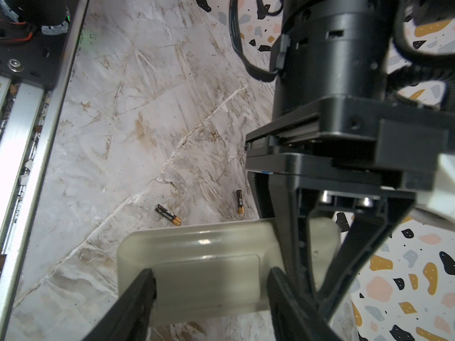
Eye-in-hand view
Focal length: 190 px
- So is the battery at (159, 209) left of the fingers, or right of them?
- In the photo, the battery at (159, 209) is found to the left of the gripper.
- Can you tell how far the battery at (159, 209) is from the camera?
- The estimated depth of the battery at (159, 209) from the camera is 28.0 cm.
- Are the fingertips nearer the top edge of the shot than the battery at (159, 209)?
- No.
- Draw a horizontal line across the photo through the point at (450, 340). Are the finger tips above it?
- Yes.
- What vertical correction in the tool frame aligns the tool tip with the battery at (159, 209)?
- For the arm to point straight at the battery at (159, 209), its up/down shift in the tool frame is 8.8 cm down.
